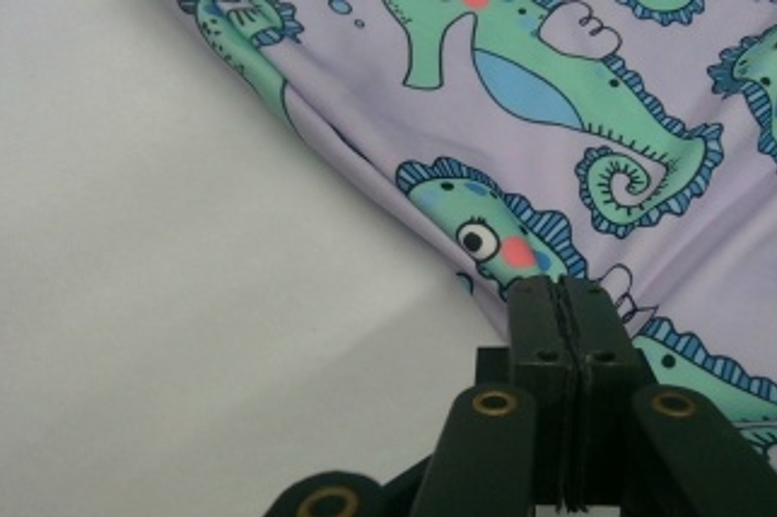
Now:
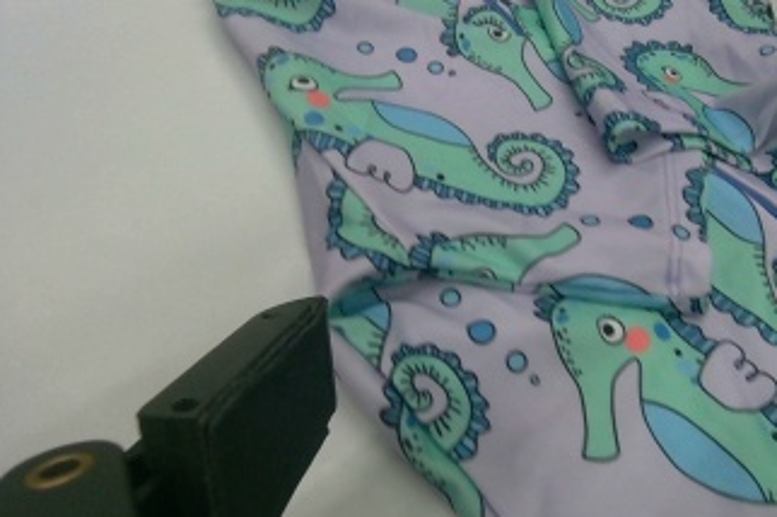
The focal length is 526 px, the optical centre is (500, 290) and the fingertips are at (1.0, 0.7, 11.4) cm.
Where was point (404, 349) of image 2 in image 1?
out of view
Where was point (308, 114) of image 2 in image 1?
out of view
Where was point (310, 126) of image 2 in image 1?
out of view
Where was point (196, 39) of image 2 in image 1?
out of view
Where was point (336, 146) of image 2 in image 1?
out of view
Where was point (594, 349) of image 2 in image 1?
[428, 3]
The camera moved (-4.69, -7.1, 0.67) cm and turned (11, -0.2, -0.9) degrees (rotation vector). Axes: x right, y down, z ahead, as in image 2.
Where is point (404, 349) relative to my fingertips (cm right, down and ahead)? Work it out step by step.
In image 1: out of view, so can't triangulate
Depth by eye ≈ 14.1 cm
Right of the camera = (x - centre x) · depth / focal length = (404 - 500) · 14.1 / 526 = -2.6 cm
Down from the camera = (y - centre y) · depth / focal length = (349 - 290) · 14.1 / 526 = 1.6 cm
Offset = (right, down, depth) - fingertips = (-2.6, 1.6, 14.1) - (1.0, 0.7, 11.4) = (-3.6, 0.9, 2.7) cm
Between the fingers? no
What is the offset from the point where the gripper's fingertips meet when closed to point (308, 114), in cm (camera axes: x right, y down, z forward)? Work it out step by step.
In image 1: out of view, so can't triangulate
Depth by eye ≈ 17.2 cm
Right of the camera = (x - centre x) · depth / focal length = (308 - 500) · 17.2 / 526 = -6.3 cm
Down from the camera = (y - centre y) · depth / focal length = (114 - 290) · 17.2 / 526 = -5.8 cm
Offset = (right, down, depth) - fingertips = (-6.3, -5.8, 17.2) - (1.0, 0.7, 11.4) = (-7.3, -6.5, 5.8) cm
Between the fingers? no
